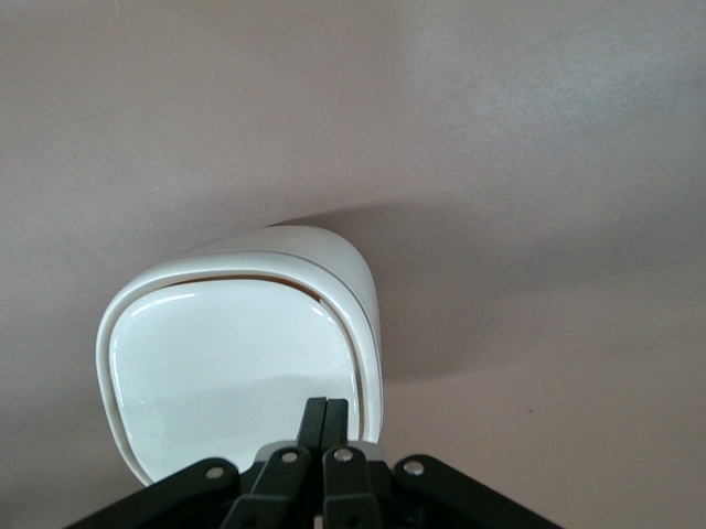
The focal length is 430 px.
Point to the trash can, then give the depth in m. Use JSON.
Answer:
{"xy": [232, 354], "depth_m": 0.182}

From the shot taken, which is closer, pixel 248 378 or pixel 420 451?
pixel 248 378

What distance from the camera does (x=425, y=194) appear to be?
0.296 meters

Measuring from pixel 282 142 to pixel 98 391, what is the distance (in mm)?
260

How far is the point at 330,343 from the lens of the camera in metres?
0.179

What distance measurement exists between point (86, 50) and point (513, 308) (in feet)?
1.144

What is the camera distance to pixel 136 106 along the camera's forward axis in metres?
0.294

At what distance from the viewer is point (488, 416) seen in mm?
333

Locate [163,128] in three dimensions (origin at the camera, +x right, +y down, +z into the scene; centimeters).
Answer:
(-13.6, -9.6, 29.6)

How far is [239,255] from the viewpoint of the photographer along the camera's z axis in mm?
182

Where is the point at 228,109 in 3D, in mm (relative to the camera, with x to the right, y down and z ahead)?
(-89, -107, 290)

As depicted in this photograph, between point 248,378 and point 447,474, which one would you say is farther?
point 248,378

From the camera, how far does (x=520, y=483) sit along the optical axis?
0.345m

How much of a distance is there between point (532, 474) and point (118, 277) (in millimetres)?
364

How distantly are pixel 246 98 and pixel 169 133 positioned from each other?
6.1 centimetres

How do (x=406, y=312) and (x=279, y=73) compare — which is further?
(x=406, y=312)

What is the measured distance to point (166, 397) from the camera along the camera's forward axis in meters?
0.189

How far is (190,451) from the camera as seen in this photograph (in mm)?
196
